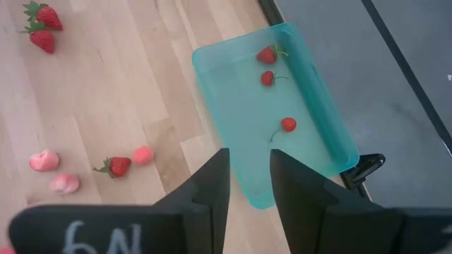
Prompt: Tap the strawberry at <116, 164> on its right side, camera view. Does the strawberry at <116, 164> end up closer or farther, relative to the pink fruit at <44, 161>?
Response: closer

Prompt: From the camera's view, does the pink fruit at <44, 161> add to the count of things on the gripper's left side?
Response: yes

